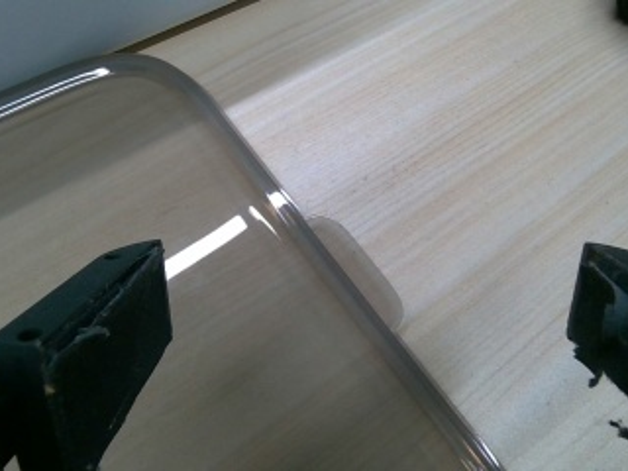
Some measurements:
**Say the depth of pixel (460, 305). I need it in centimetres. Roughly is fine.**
~13 cm

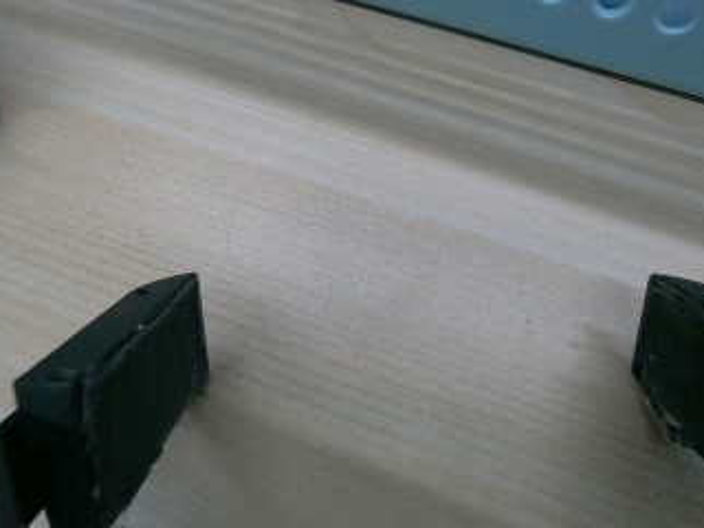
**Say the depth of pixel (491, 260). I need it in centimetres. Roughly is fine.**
~11 cm

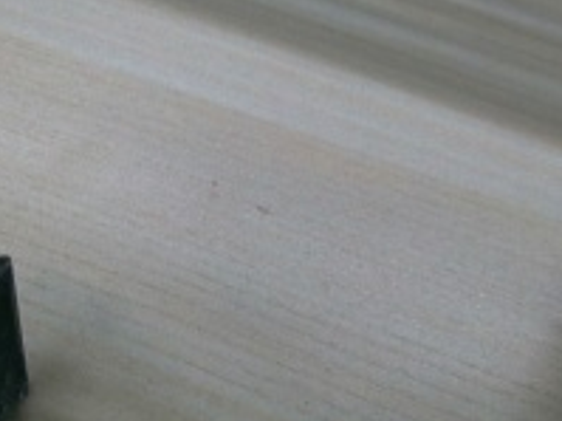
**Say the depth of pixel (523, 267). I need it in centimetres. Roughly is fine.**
~11 cm

